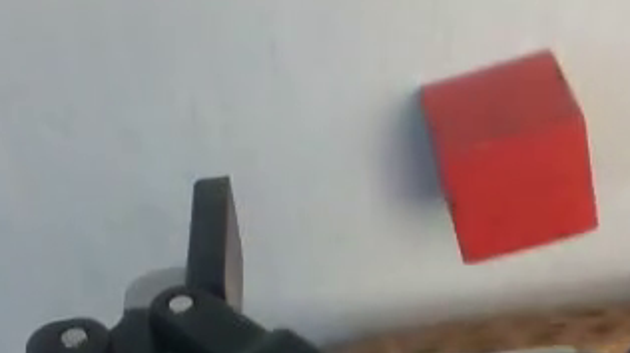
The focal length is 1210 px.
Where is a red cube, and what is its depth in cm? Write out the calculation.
Pixel: (507, 120)
Edges: (489, 68), (538, 243)
Apparent span = √((538 - 489)² + (243 - 68)²) = 182 px
Real span ≈ 6.6 cm
Distance from the camera = focal length · real span / apparent span = 1210 · 6.6 / 182 = 43.9 cm
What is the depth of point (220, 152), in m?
0.460
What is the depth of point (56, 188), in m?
0.465
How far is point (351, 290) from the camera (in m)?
0.506
